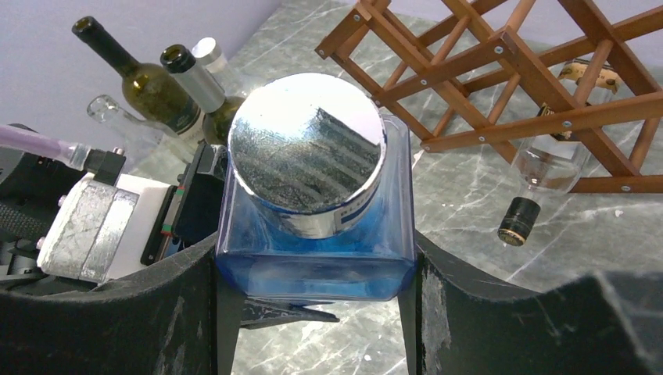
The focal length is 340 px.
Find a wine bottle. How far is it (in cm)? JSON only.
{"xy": [155, 95], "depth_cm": 46.8}
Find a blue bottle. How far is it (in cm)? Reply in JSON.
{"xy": [305, 249], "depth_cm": 9.4}
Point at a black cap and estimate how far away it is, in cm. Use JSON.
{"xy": [518, 220], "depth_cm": 35.3}
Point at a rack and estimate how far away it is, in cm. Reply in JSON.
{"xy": [500, 47], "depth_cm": 29.9}
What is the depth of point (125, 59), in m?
0.43
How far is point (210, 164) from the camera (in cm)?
20.3
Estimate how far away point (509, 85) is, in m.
0.44
